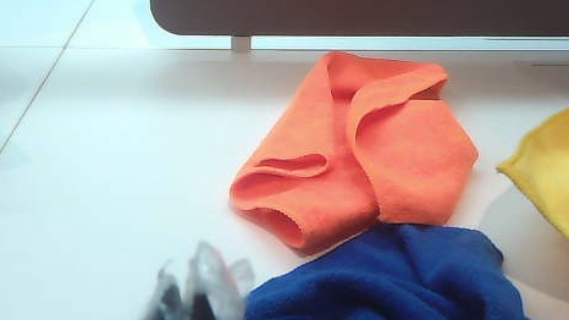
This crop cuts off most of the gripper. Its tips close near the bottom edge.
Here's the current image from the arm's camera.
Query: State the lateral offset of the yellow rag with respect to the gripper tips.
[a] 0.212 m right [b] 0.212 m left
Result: [a] 0.212 m right
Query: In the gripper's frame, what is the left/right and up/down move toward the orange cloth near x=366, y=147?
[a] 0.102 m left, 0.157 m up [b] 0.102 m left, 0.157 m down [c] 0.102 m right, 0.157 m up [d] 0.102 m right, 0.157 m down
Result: [d] 0.102 m right, 0.157 m down
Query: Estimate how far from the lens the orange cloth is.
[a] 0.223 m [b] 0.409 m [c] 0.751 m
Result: [b] 0.409 m
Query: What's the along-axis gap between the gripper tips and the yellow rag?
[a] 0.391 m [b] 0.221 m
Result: [b] 0.221 m
